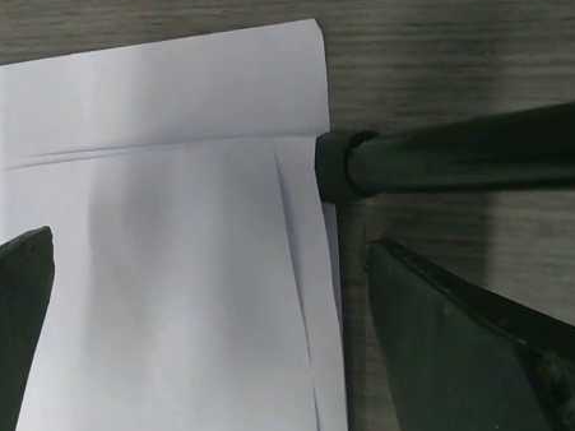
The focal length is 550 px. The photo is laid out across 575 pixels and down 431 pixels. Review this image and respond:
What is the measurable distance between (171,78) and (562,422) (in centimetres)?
13.3

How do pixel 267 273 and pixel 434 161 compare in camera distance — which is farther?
pixel 267 273

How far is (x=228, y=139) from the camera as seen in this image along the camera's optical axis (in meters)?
0.163

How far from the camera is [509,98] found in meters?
0.149

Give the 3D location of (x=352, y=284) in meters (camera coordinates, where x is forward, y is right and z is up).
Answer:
(0.162, 0.018, -0.020)

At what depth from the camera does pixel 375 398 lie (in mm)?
165

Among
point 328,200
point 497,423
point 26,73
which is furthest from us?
point 26,73

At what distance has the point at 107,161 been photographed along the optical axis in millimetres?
171

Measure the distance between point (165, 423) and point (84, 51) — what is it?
12.3cm

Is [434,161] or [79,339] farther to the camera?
[79,339]

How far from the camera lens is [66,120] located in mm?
172

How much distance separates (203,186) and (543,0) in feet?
0.338

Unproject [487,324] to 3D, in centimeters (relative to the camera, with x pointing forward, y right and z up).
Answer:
(9.1, 3.1, -1.7)

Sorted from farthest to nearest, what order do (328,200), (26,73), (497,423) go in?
(26,73) → (328,200) → (497,423)

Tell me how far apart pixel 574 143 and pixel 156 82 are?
0.397 feet

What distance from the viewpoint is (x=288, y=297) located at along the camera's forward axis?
16.5 cm

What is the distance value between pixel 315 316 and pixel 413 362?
0.048 metres

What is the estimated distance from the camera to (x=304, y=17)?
155mm

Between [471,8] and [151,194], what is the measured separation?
0.342 feet

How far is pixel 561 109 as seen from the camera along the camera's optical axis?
83mm

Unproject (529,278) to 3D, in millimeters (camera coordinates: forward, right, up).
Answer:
(153, 62, -16)

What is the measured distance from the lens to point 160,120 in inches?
6.54
